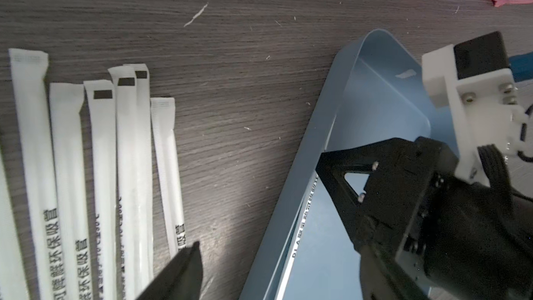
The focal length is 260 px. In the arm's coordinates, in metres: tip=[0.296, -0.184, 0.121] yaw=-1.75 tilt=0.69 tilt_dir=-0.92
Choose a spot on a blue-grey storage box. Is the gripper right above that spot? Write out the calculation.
Blue-grey storage box: pixel (373, 105)
Going straight down, the gripper lands at: (204, 196)
Error right in the picture ≈ 0.167 m
Error up in the picture ≈ 0.066 m
Picture right, in the arm's axes = (cos(yaw), sin(yaw)) = (cos(-1.75), sin(-1.75)) = (-0.178, -0.984)
Picture up, in the arm's axes = (-sin(yaw), cos(yaw)) = (0.984, -0.178)
Move = error right × picture right + error up × picture up = 0.167 × (-0.178, -0.984) + 0.066 × (0.984, -0.178) = (0.035, -0.176) m
Goal = tip + move = (0.296, -0.184) + (0.035, -0.176) = (0.331, -0.360) m
Distance to move = √(0.035² + (-0.176)²) = 0.179 m
Lined up (within 0.02 m)? 0.179 ≥ 0.02, so no
